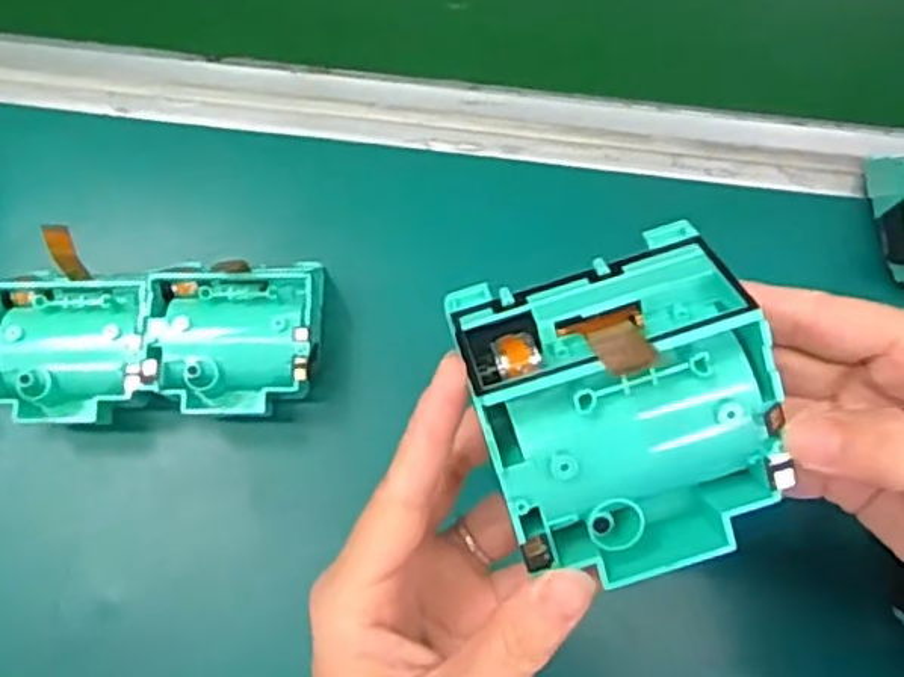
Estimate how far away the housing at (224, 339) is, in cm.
41.9
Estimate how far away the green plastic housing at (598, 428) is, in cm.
23.8
